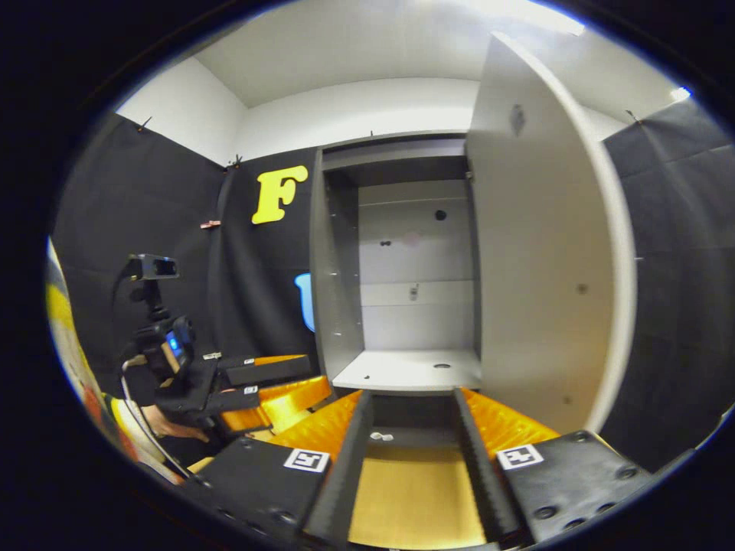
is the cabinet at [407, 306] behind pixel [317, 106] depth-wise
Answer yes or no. No.
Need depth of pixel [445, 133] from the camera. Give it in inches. About 18.2 in.
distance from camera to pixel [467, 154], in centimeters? About 46.6 cm.
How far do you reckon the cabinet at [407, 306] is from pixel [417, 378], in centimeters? About 28.5 cm.
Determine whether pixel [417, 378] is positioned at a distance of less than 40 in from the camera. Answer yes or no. Yes.
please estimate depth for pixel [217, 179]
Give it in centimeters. About 112.0 cm.
